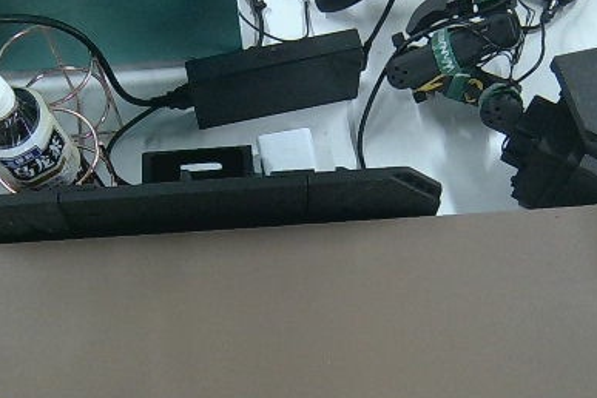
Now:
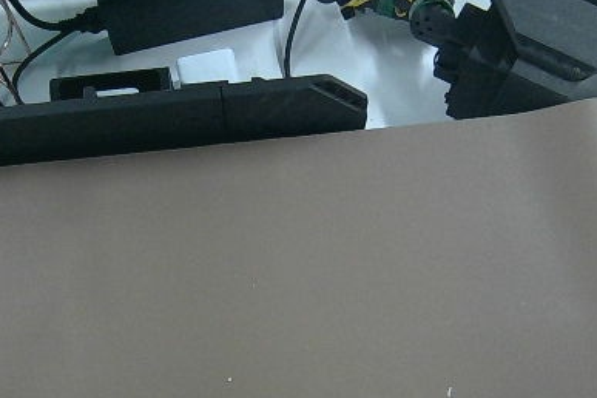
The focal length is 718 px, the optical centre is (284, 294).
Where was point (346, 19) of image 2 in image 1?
[417, 102]
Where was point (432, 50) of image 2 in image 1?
[500, 136]
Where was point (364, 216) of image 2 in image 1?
[436, 299]
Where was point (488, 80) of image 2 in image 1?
[556, 170]
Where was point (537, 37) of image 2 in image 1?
out of view
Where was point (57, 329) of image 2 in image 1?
[146, 394]
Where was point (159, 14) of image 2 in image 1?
[243, 94]
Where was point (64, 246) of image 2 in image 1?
[154, 315]
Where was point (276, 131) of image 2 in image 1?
[354, 214]
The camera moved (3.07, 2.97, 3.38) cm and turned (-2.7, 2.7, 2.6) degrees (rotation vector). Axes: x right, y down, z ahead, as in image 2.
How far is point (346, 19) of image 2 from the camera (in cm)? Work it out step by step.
In image 1: (417, 102)
Lens distortion: small
Without the rotation = (417, 102) rotated by (2.7, -2.7, -2.6) degrees = (374, 62)
Parallax in y = 62 − 19 = 43 px
Pixels from centre = 62 − 294 = -232 px
Depth = (focal length × move down − pixels from centre × move ahead) ÷ parallax = (718 × 2.97 − (-232) × 3.38) ÷ 43 = (2132.46 − (-784.16)) ÷ 43 = 2916.62 ÷ 43 = 67.8 cm
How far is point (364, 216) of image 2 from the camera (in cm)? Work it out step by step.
In image 1: (436, 299)
Lens distortion: small
Without the rotation = (436, 299) rotated by (2.7, -2.7, -2.6) degrees = (400, 259)
Parallax in y = 259 − 216 = 43 px
Pixels from centre = 259 − 294 = -35 px
Depth = (focal length × move down − pixels from centre × move ahead) ÷ parallax = (718 × 2.97 − (-35) × 3.38) ÷ 43 = (2132.46 − (-118.3)) ÷ 43 = 2250.76 ÷ 43 = 52.3 cm
